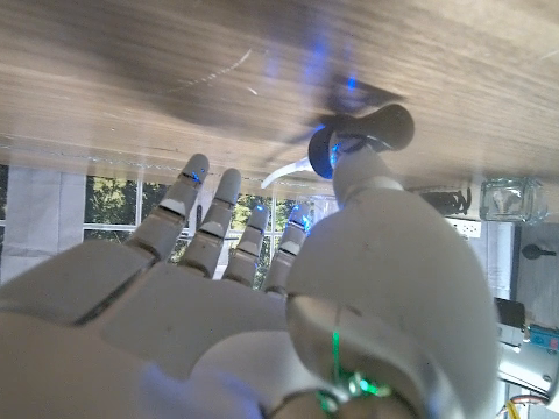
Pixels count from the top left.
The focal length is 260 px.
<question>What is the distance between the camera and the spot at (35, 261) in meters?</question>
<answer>0.560</answer>
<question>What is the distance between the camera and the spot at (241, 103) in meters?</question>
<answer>0.147</answer>
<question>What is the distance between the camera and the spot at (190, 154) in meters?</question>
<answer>0.282</answer>
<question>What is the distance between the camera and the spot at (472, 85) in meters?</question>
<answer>0.111</answer>
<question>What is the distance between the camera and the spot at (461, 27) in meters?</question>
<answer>0.082</answer>
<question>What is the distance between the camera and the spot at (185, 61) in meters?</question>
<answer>0.112</answer>
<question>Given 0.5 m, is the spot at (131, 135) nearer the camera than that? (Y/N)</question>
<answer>Y</answer>
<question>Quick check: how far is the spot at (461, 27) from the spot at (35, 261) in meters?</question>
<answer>0.779</answer>
